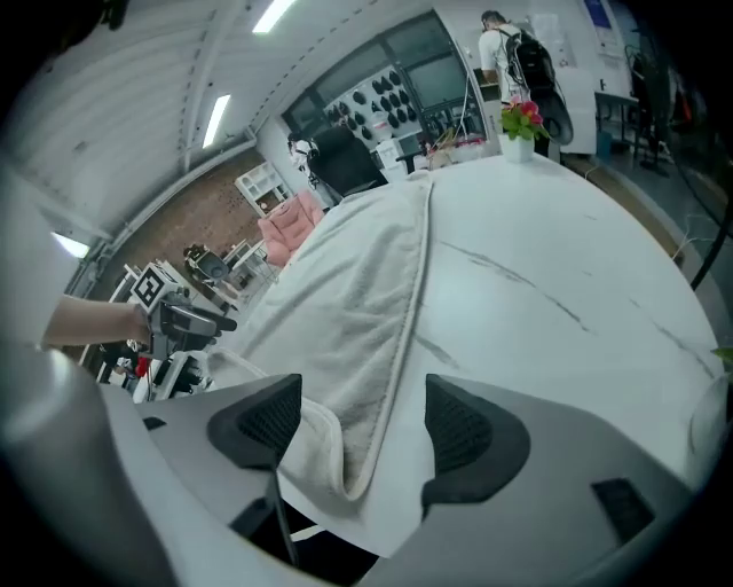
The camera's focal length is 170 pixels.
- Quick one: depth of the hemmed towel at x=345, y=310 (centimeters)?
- approx. 21.0 centimeters
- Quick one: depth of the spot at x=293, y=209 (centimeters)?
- approx. 165.9 centimeters
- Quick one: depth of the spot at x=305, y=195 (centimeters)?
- approx. 163.8 centimeters
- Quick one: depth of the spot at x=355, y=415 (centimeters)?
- approx. 12.1 centimeters
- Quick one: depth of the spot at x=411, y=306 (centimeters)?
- approx. 17.2 centimeters
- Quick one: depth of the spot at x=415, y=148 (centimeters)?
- approx. 258.8 centimeters
